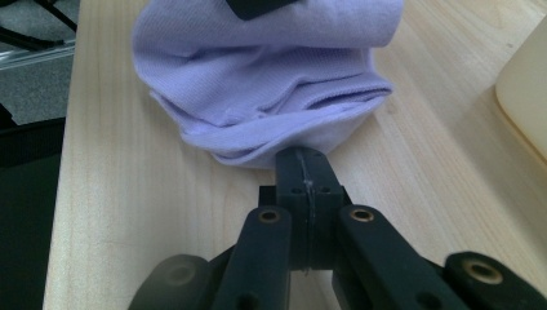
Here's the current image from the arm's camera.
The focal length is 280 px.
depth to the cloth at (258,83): 0.104 m.
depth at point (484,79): 0.140 m.
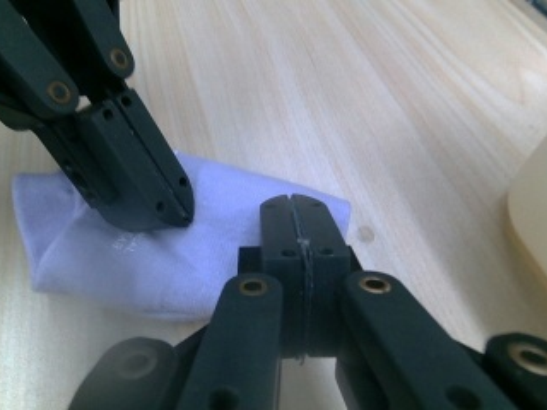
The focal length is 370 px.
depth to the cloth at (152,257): 0.109 m.
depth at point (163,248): 0.105 m.
